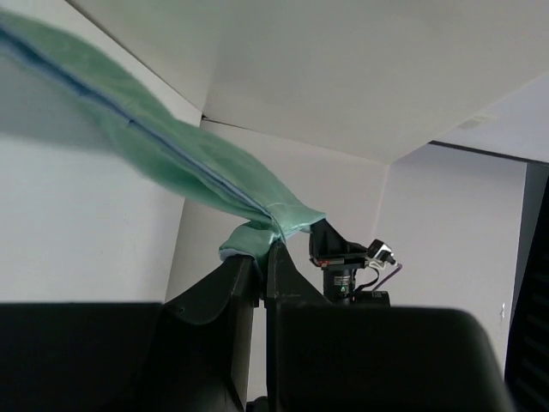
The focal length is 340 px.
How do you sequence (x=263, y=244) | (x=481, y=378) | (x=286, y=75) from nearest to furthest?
(x=481, y=378) < (x=263, y=244) < (x=286, y=75)

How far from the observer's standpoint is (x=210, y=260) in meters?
1.029

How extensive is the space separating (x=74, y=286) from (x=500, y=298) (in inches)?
40.60

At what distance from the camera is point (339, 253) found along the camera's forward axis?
62.0 centimetres

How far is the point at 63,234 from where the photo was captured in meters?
0.500

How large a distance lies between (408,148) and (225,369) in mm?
767

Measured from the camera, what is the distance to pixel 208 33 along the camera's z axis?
41.9 centimetres

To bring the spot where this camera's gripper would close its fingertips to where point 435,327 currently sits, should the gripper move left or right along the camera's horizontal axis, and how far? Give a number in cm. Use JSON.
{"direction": "right", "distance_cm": 2.2}

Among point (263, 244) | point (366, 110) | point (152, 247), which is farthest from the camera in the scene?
point (152, 247)

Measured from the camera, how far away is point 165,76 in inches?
26.26

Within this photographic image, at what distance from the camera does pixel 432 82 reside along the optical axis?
409 millimetres

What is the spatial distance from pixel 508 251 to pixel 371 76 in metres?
0.769

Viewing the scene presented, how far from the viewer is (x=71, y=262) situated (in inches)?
20.94

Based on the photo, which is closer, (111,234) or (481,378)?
(481,378)

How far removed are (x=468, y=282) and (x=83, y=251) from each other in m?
0.948

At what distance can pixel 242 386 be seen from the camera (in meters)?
0.091

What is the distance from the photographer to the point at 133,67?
590 millimetres

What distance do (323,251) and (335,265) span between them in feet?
0.107

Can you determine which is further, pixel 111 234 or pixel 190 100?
pixel 190 100

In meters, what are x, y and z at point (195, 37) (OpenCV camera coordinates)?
(-0.105, -0.227, 0.442)

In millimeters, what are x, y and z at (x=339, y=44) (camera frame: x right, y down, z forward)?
(71, -181, 367)

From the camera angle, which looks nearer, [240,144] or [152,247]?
[152,247]

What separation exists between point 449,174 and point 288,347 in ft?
3.390

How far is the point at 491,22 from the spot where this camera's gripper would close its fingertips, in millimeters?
287

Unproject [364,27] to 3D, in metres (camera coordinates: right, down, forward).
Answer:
(0.088, -0.176, 0.325)

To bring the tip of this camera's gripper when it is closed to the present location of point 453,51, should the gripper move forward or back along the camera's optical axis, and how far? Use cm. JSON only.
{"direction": "forward", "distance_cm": 18.5}

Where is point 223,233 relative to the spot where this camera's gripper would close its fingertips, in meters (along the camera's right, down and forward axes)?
(-0.149, 0.058, 0.875)
